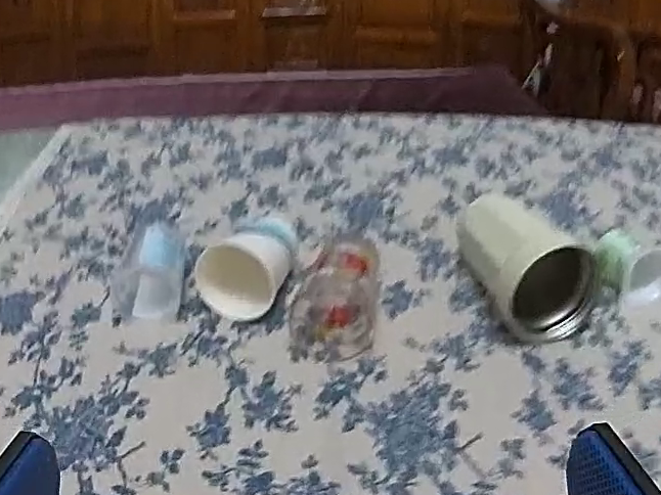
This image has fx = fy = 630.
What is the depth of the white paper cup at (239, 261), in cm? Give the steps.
Actual size ≈ 6.7 cm
Endpoints: (211, 246), (283, 284)
Size in the image = √((283 - 211)² + (284 - 246)²) = 81 px
Depth = focal length · actual size / size in the image = 630 · 6.7 / 81 = 52.1 cm
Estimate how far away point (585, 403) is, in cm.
43.8
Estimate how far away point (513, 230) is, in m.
0.50
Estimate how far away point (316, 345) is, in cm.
50.0
